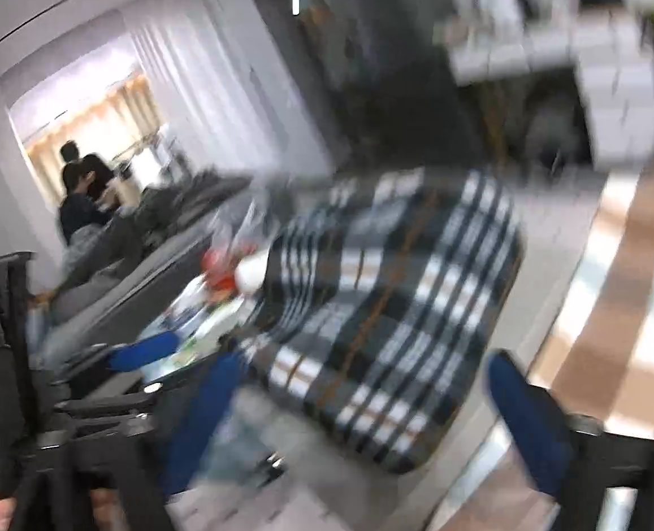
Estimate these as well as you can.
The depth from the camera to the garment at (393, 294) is 8.7in.
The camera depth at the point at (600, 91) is 35.1in.
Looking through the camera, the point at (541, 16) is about 35.7in away.
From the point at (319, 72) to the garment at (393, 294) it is 88.9in.
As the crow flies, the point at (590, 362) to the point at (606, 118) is 50.8in.
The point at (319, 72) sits 81.2in from the camera.
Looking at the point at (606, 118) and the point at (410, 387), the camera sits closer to the point at (410, 387).
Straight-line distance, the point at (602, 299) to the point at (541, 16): 52.0in.
